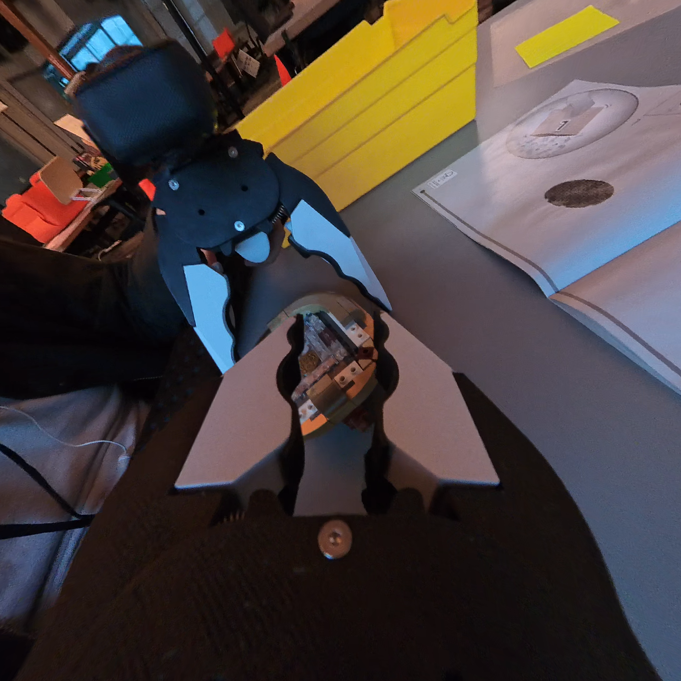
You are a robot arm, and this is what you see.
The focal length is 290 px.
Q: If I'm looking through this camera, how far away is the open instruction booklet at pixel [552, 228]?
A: 19.3 centimeters
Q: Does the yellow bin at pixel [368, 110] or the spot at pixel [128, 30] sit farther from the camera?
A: the spot at pixel [128, 30]
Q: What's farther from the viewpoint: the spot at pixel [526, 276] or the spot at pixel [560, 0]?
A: the spot at pixel [560, 0]
